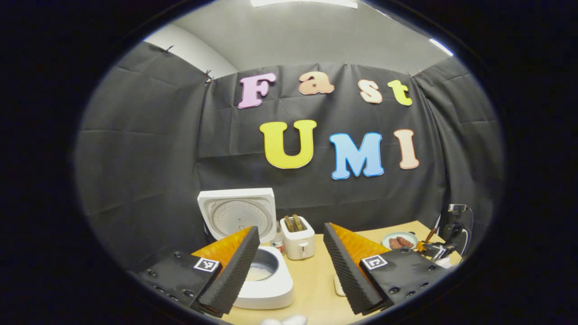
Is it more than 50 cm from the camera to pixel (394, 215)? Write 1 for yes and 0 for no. 1
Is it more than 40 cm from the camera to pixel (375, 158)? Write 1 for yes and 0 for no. 1
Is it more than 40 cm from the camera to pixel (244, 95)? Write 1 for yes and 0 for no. 1
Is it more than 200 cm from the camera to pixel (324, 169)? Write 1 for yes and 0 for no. 0
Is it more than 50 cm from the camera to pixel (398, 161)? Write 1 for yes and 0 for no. 1
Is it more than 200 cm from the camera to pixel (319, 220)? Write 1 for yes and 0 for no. 0
